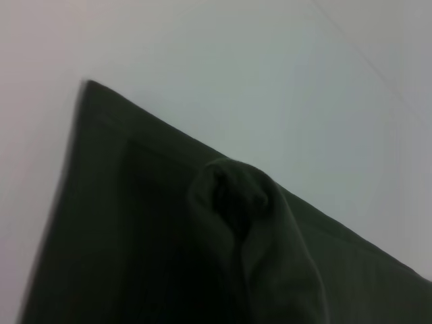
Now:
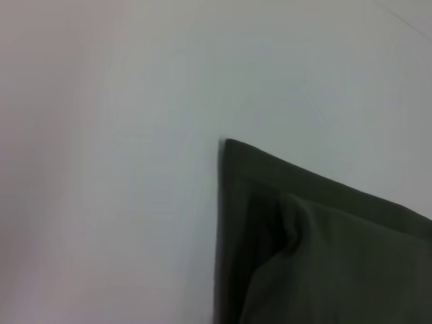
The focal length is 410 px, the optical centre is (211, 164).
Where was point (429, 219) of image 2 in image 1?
[288, 194]
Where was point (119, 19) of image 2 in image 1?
out of view
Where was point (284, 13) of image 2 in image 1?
out of view
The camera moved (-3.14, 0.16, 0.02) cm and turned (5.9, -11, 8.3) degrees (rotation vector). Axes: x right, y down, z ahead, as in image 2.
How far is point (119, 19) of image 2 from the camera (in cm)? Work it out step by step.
Same point in image 1: out of view, so can't triangulate
Depth ≈ 21.6 cm
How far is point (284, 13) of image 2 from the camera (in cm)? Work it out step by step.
Same point in image 1: out of view, so can't triangulate
Depth ≈ 29.3 cm
